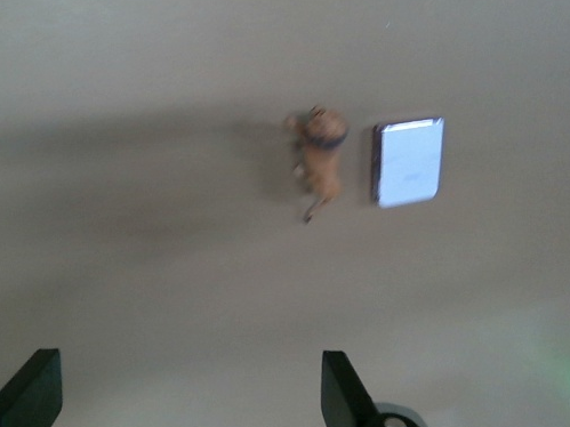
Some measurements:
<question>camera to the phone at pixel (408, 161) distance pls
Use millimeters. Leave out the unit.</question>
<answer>463</answer>
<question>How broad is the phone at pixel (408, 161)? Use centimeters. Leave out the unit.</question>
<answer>7.8</answer>
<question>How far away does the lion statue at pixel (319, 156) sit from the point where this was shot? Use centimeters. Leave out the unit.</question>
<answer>40.6</answer>
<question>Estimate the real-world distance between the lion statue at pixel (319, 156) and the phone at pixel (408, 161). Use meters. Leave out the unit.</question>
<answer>0.121</answer>
